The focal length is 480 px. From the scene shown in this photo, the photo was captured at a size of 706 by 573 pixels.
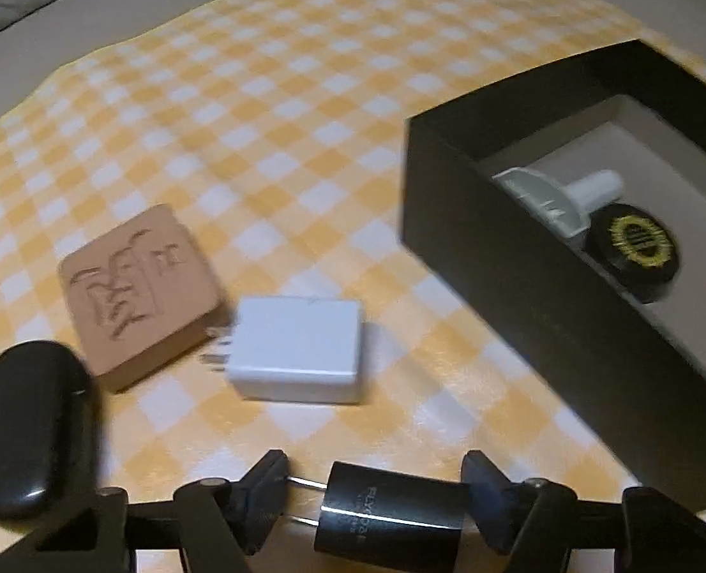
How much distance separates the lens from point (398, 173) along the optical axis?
0.25 m

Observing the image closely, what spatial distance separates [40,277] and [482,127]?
0.758 ft

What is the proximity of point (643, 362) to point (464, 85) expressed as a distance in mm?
234

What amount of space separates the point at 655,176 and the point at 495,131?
12.8cm

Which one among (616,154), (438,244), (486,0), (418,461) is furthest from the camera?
(486,0)

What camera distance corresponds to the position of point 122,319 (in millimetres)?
180

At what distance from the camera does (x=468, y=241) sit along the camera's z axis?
6.81 inches

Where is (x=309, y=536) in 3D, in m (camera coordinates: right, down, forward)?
(-0.016, 0.085, 0.146)

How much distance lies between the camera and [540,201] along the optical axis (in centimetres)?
20.5

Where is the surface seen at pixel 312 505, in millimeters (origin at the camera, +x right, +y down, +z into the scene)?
(-15, 75, 153)

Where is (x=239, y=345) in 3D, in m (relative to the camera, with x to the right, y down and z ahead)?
(-0.041, 0.021, 0.167)

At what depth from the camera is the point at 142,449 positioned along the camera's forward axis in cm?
16.5

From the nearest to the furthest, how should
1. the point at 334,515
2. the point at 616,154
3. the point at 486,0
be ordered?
the point at 334,515
the point at 616,154
the point at 486,0

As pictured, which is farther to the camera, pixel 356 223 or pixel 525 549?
pixel 356 223

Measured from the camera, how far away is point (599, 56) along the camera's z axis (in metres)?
0.22

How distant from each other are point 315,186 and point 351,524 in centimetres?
17.1

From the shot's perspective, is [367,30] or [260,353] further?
[367,30]

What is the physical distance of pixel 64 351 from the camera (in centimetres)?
16.6

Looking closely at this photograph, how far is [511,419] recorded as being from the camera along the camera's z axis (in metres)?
0.17

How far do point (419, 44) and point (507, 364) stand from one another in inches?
10.35

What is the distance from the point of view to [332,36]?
1.112 ft

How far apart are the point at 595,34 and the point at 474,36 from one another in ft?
0.48

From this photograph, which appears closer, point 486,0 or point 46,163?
point 46,163
